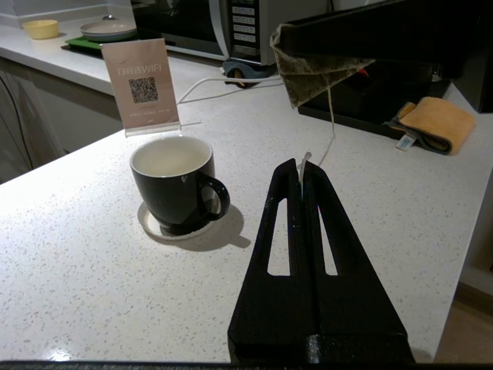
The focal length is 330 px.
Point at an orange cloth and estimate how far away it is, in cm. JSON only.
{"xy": [437, 124], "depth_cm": 57.0}
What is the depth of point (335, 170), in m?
0.518
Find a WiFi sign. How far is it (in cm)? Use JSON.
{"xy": [141, 85], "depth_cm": 57.3}
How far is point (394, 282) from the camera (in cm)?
35.6
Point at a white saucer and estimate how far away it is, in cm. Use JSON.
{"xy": [152, 228], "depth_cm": 41.6}
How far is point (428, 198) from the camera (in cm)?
46.2
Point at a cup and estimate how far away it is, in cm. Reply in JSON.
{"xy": [172, 189], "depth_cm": 35.2}
